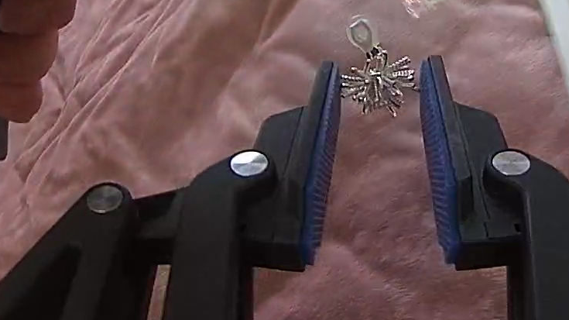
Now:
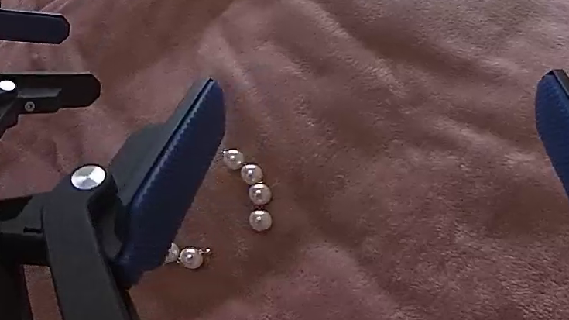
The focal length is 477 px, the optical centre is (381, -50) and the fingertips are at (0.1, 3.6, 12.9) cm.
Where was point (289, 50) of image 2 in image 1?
[284, 100]
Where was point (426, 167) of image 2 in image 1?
[395, 172]
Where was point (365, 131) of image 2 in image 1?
[347, 153]
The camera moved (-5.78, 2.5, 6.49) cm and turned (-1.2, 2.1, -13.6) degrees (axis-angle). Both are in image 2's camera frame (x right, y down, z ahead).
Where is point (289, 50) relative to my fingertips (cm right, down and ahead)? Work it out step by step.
Match in image 1: (284, 100)
Lens distortion: too large to triangulate
Depth by eye ≈ 30.0 cm
Right of the camera ≈ -6.0 cm
Down from the camera ≈ 6.5 cm
From the fingertips = (right, down, depth) − fingertips = (-6.0, 6.5, 30.0) − (0.1, 3.6, 12.9) = (-6.1, 2.9, 17.1) cm
Between the fingers? no
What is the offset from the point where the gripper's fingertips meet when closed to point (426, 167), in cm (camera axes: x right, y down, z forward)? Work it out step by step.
Match in image 1: (395, 172)
Lens distortion: too large to triangulate
Depth by eye ≈ 22.5 cm
Right of the camera ≈ 2.3 cm
Down from the camera ≈ 11.1 cm
From the fingertips = (right, down, depth) − fingertips = (2.3, 11.1, 22.5) − (0.1, 3.6, 12.9) = (2.2, 7.5, 9.6) cm
Between the fingers? no
